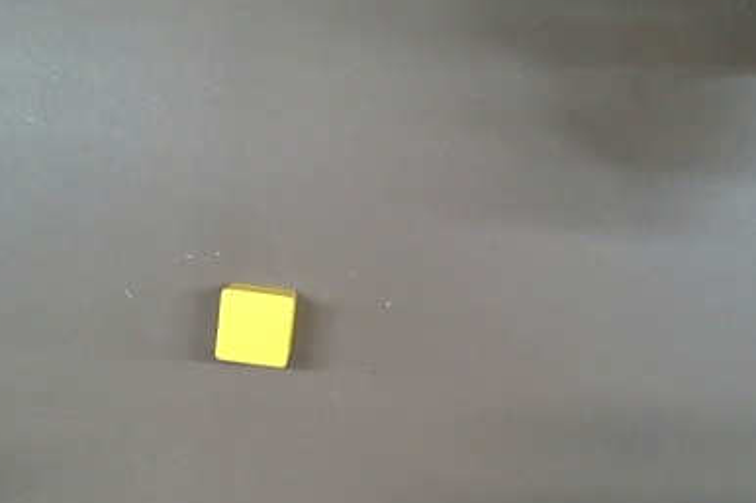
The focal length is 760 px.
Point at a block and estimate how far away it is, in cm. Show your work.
Location: (255, 325)
Edges: (215, 321), (295, 330)
Apparent span = sqrt((295 - 215)^2 + (330 - 321)^2) = 81 px
True span: about 5.4 cm
Depth = focal length * true span / apparent span = 760 * 5.4 / 81 = 50.7 cm
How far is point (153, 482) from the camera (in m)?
0.583
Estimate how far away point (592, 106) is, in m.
0.540
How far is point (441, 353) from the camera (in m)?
0.567
